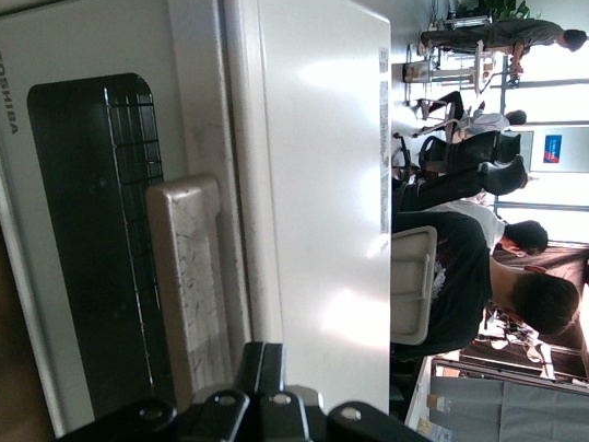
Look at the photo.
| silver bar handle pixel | (188, 281) |
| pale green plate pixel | Not in the image |
